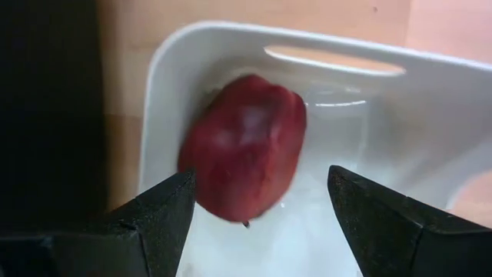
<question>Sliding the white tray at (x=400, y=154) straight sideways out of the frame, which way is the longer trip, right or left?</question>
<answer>left</answer>
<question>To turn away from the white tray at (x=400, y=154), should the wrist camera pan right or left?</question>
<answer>left</answer>
